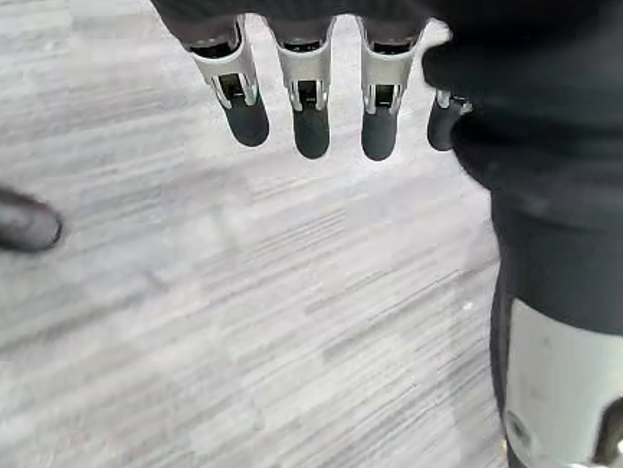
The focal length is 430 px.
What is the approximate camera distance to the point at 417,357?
0.656 meters

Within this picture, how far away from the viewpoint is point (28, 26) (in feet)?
1.851

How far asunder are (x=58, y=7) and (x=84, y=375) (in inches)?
17.31

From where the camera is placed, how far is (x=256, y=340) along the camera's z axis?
1.896ft

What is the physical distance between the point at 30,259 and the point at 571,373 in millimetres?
571

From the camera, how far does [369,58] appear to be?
0.490 feet

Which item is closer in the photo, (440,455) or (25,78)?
(25,78)

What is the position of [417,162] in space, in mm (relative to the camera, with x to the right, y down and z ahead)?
(181, -121, 726)

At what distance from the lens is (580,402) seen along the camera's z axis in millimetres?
74

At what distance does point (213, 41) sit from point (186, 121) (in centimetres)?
50.8

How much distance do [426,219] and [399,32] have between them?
1.996 ft

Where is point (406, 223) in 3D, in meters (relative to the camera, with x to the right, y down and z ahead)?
(0.155, -0.016, 0.694)

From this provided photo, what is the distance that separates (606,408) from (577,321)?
20mm

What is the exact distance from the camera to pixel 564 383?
0.242 ft

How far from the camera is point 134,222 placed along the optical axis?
560 mm

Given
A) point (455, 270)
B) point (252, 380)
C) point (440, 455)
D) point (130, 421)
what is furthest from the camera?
point (455, 270)

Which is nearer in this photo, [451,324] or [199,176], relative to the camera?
[199,176]

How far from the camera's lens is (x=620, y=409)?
71 mm

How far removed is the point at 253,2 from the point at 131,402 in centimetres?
53.3

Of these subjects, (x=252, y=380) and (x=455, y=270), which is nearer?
(x=252, y=380)

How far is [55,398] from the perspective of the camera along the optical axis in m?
0.498

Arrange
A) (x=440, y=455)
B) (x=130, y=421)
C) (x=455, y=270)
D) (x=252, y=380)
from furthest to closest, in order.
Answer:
(x=455, y=270) > (x=440, y=455) > (x=252, y=380) > (x=130, y=421)

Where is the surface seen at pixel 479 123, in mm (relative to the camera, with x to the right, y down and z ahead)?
(26, -17, 66)
